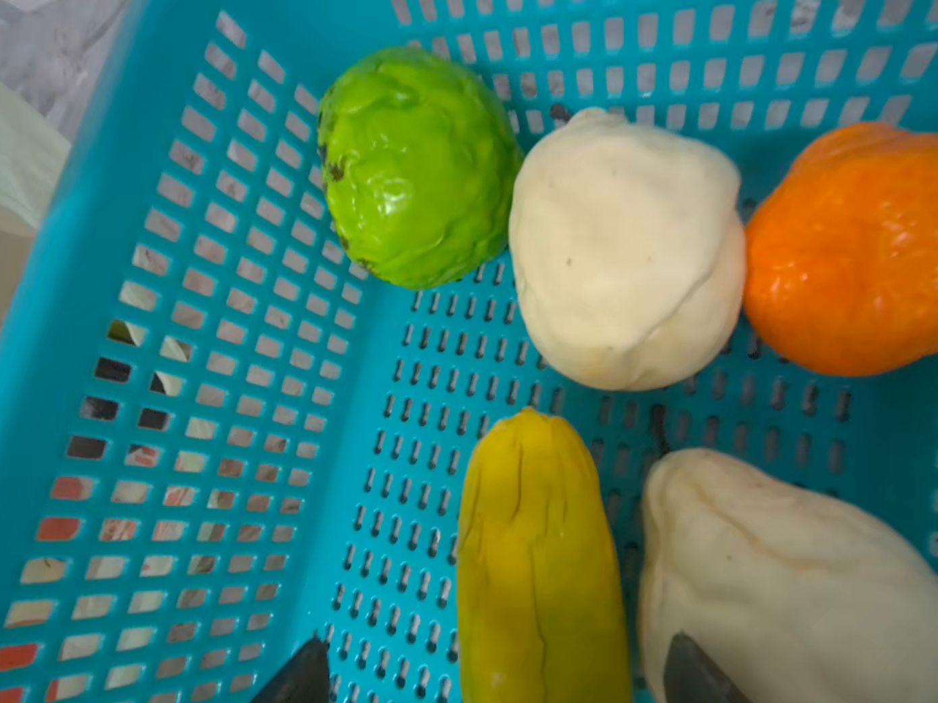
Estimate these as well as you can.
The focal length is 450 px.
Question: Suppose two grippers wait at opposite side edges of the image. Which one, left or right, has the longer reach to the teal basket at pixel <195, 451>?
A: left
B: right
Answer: B

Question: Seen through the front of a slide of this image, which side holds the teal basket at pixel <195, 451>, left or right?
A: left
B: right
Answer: A

